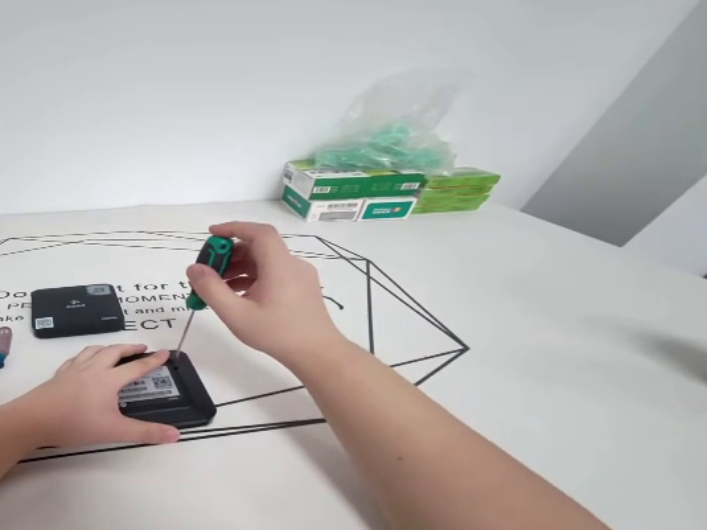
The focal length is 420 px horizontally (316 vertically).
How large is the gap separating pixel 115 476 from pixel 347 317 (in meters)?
0.37

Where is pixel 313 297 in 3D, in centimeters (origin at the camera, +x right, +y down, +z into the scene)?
(-2.2, 2.8, 32.1)

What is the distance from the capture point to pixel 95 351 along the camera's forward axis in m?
0.33

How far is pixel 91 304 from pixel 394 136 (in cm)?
67.4

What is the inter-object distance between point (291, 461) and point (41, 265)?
479mm

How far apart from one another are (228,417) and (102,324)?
18.9 cm

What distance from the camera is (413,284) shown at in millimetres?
695

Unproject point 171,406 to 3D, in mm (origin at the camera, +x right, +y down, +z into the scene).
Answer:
(-130, 155, 325)

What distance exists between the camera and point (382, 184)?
2.893ft

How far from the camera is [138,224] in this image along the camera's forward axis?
2.373 ft

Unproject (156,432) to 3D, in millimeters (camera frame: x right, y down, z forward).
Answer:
(-128, 170, 290)

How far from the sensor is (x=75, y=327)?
1.276ft

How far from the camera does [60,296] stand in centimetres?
42.0

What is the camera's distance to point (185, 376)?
36.4 centimetres

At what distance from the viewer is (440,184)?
0.95 metres

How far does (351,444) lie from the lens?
11.93 inches

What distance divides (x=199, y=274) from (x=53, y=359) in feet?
0.70
